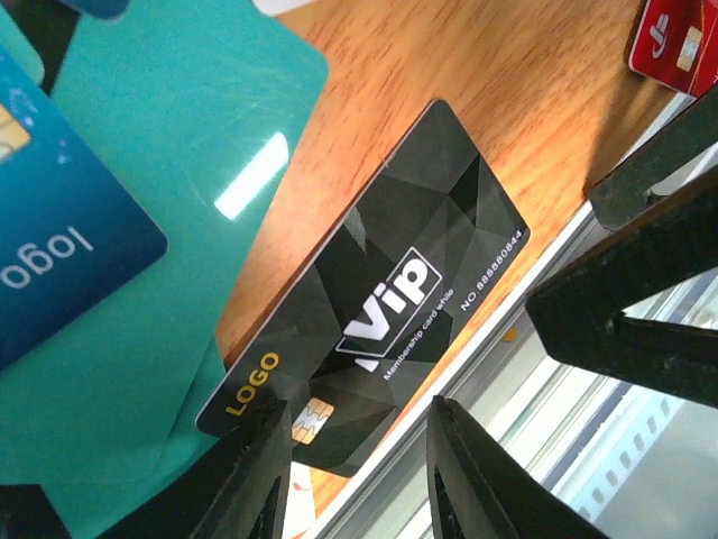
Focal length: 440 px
In standard pixel coordinates, does the teal card at (x=191, y=96) have a larger x-coordinate than the black VIP card at (x=365, y=325)?
A. yes
B. no
=> B. no
To blur out the blue chip card at (x=79, y=238) for privacy, which half of the image should I blur, right or left?
A. right
B. left
=> B. left
After an up-down flip of the picture, where would the teal card at (x=191, y=96) sit relative to the blue chip card at (x=79, y=238): left or right?
A. left
B. right
=> B. right
Which of the teal card at (x=191, y=96) or the blue chip card at (x=79, y=238) sits with a smaller gap to the image's lower border?
A. the teal card
B. the blue chip card
=> B. the blue chip card
If the camera may only move in a straight line, which of the blue chip card at (x=79, y=238) or the black VIP card at (x=365, y=325) is the shorter trip to bump?
A. the black VIP card
B. the blue chip card
=> B. the blue chip card
